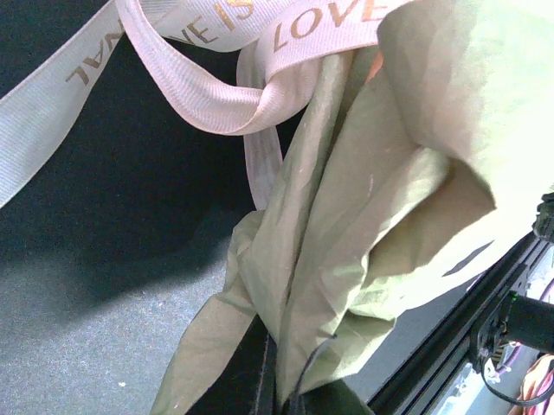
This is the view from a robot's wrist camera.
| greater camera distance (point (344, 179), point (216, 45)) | point (216, 45) |
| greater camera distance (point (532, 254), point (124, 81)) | point (532, 254) |
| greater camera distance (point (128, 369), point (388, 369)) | point (388, 369) |
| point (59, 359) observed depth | 5 inches |
